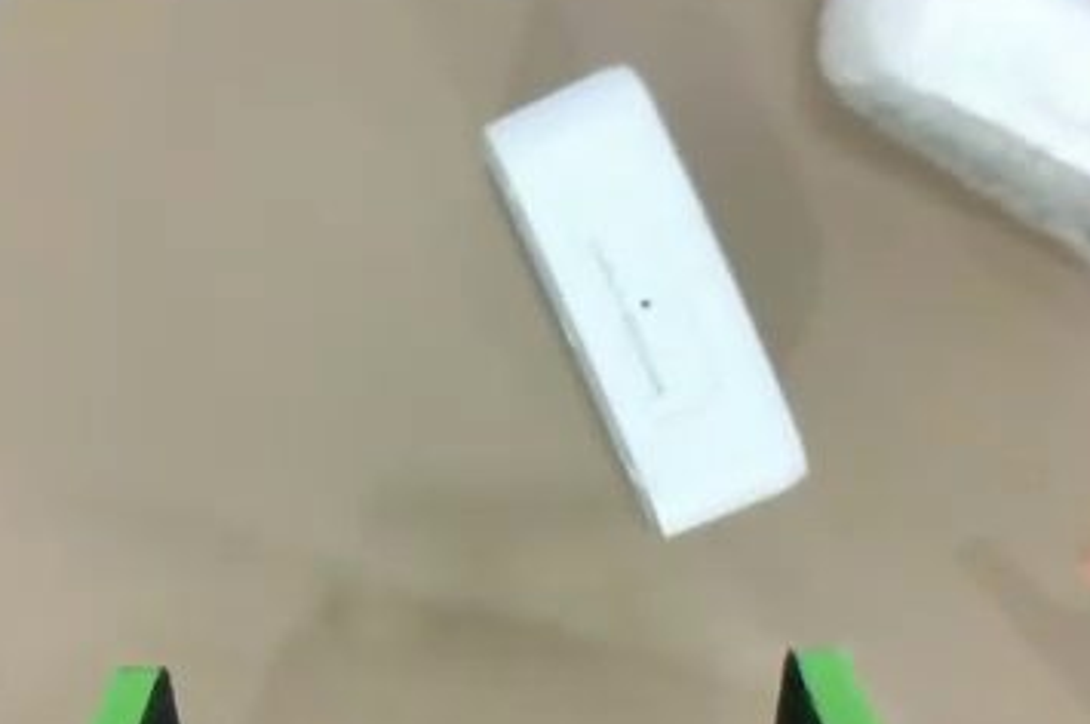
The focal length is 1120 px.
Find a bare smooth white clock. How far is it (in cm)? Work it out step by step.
Position in the image: (643, 292)
Edges: (553, 93), (741, 510)
Apparent size = sqrt((741 - 553)^2 + (510 - 93)^2) = 457 px
Physical size ≈ 13.3 cm
Distance = focal length * physical size / apparent size = 1120 * 13.3 / 457 = 32.6 cm
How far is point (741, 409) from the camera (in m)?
0.31
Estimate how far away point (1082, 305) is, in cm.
38.6
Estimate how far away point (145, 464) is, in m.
0.39
